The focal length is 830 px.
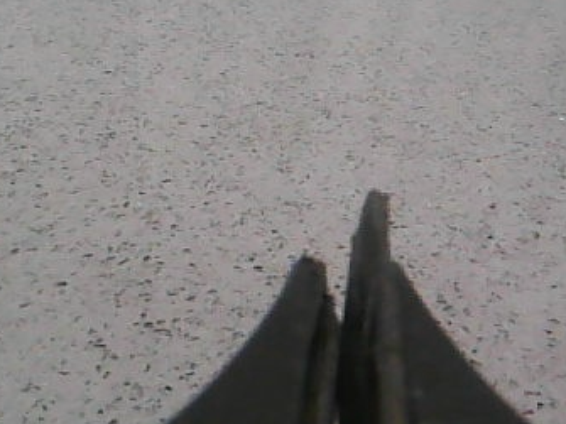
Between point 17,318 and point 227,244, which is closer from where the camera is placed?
point 17,318

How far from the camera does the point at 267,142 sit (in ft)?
1.036

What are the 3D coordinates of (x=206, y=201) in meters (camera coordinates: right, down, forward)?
(-0.025, -0.004, 0.278)

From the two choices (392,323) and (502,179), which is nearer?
(392,323)

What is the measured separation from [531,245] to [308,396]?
0.650ft

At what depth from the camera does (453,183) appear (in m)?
0.299

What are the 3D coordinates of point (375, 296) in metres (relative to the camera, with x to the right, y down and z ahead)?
(0.012, 0.011, 0.107)

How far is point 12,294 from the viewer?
233 millimetres

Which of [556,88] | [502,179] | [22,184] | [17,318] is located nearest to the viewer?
[17,318]

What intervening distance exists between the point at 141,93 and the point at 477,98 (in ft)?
0.481

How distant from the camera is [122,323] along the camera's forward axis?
226 mm

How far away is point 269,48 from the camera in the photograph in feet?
1.301

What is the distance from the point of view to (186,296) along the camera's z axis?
0.236 metres

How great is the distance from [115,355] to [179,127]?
124 mm

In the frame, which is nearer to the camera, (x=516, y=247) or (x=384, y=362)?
(x=384, y=362)

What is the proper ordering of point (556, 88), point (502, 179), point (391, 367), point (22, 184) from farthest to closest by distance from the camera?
point (556, 88)
point (502, 179)
point (22, 184)
point (391, 367)

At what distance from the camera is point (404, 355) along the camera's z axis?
9.1 cm

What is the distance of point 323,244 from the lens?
26.2cm

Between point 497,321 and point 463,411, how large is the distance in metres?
0.161

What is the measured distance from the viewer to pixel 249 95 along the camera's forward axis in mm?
349

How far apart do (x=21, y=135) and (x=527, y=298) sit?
0.185 meters

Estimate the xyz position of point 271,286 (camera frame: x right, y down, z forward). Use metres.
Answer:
(-0.003, 0.021, 0.243)

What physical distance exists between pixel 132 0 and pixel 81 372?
271 mm
